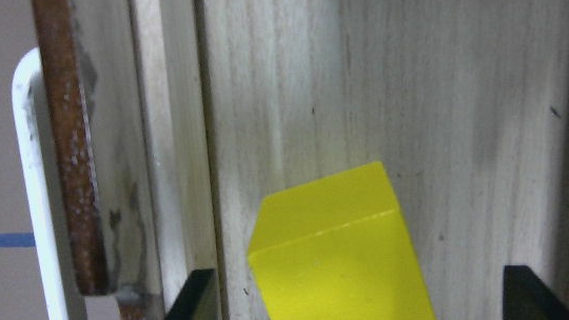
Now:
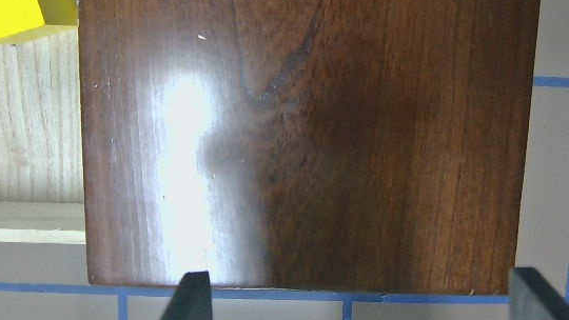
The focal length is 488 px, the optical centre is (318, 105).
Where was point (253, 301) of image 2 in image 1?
out of view
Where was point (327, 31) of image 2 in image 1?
out of view
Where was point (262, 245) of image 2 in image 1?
out of view
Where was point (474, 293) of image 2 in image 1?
out of view
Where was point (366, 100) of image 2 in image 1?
out of view
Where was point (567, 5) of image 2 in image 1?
out of view
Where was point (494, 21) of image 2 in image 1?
out of view
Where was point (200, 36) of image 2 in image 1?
out of view
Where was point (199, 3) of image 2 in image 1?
out of view
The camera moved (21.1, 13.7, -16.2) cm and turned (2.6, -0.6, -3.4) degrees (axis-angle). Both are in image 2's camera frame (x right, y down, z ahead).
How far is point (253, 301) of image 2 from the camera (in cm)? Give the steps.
Same point in image 1: out of view, so can't triangulate
Estimated depth ≈ 52.6 cm
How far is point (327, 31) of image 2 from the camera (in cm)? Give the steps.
Same point in image 1: out of view, so can't triangulate
Estimated depth ≈ 27.5 cm
